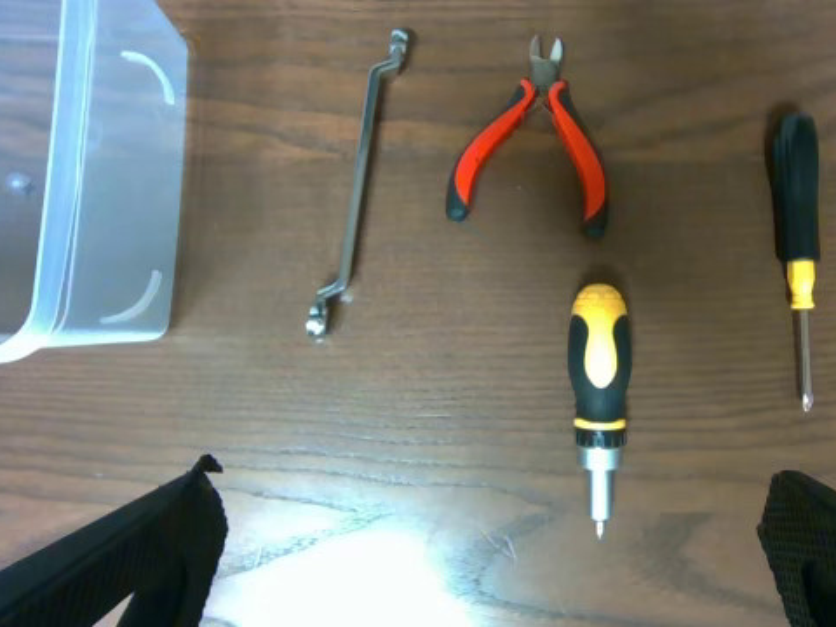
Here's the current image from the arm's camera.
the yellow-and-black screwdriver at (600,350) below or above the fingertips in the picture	Above.
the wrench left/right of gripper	Left.
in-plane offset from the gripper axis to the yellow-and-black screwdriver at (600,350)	Right: 2.0 in; down: 2.0 in.
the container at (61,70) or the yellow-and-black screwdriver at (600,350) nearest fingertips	The yellow-and-black screwdriver.
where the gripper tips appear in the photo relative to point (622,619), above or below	Above.
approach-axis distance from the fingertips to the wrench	9.9 in.
